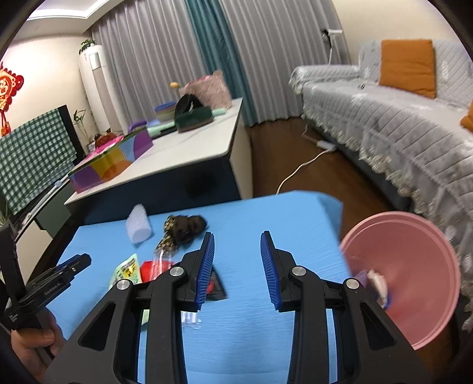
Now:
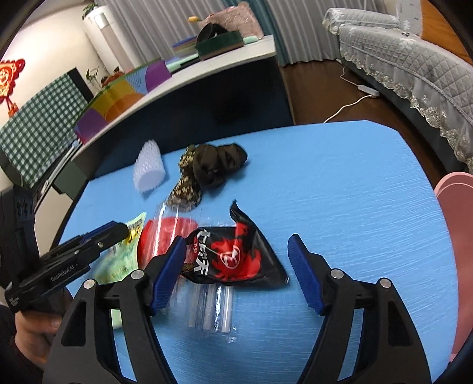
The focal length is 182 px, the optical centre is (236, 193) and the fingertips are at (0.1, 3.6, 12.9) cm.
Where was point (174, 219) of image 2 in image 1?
[162, 261]
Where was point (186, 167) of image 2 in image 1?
[168, 230]
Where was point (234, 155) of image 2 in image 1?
[198, 223]
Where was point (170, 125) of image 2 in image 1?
[152, 193]
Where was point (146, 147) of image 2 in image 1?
[137, 209]
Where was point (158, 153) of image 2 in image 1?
[146, 215]
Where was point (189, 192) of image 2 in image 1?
[170, 245]
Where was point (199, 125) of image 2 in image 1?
[175, 198]
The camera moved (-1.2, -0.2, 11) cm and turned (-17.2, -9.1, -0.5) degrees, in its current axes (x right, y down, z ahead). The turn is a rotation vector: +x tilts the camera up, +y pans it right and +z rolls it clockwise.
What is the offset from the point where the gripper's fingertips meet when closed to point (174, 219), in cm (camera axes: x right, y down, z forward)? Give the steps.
Same point in image 1: (162, 261)
Lens distortion: too large to triangulate
Depth by eye ≈ 14.7 cm
Right of the camera ≈ -5.2 cm
Down from the camera ≈ 2.2 cm
Offset = (right, down, depth) − fingertips = (-5.2, 2.2, 14.7) − (0.1, 3.6, 12.9) = (-5.3, -1.4, 1.8) cm
Between the fingers? no
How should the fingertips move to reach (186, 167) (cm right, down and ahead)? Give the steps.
Same point in image 1: (168, 230)
Lens distortion: too large to triangulate
Depth by eye ≈ 17.2 cm
Right of the camera ≈ -4.9 cm
Down from the camera ≈ -2.6 cm
Offset = (right, down, depth) − fingertips = (-4.9, -2.6, 17.2) − (0.1, 3.6, 12.9) = (-5.0, -6.2, 4.3) cm
Between the fingers? no
